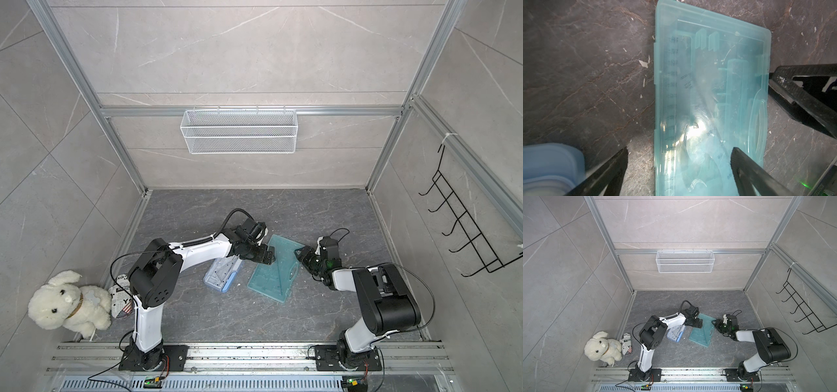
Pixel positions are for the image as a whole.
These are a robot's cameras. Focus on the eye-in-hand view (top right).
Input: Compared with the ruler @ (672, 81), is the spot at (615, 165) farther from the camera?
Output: no
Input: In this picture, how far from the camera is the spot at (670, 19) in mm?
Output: roughly 111 millimeters
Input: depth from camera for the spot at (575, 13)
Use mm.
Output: roughly 85 millimeters
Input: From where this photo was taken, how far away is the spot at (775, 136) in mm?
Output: roughly 189 millimeters
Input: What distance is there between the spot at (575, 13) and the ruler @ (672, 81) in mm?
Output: roughly 93 millimeters
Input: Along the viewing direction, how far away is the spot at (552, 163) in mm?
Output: roughly 80 millimeters
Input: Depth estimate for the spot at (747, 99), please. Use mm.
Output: roughly 158 millimeters
